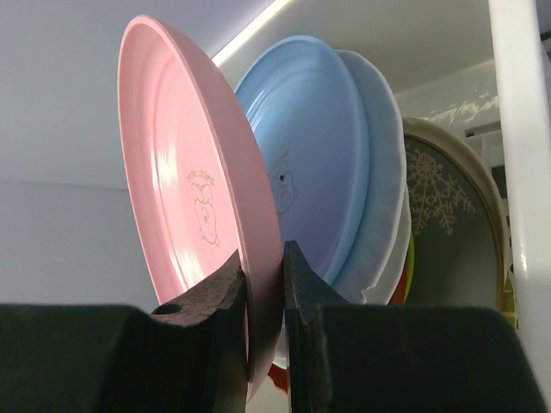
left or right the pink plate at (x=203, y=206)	left
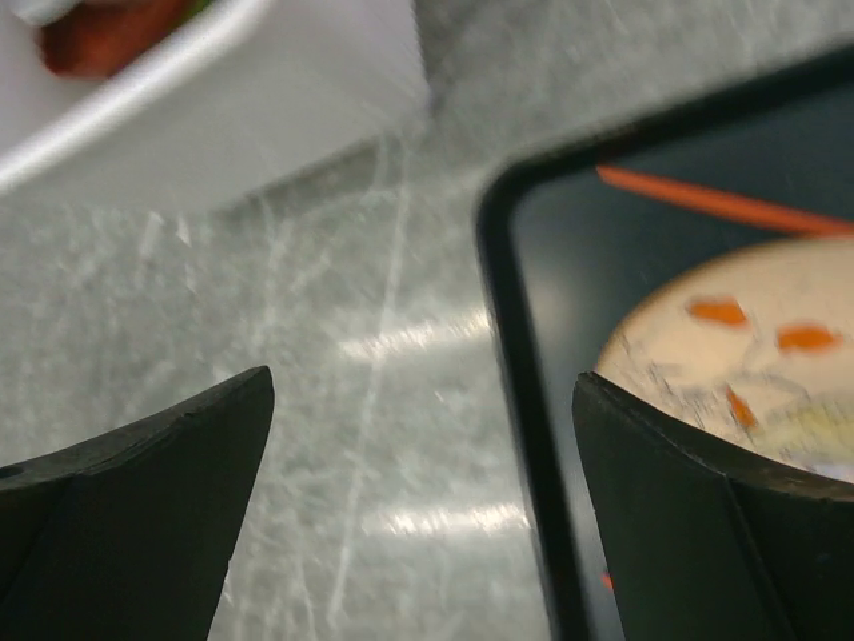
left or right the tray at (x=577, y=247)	right
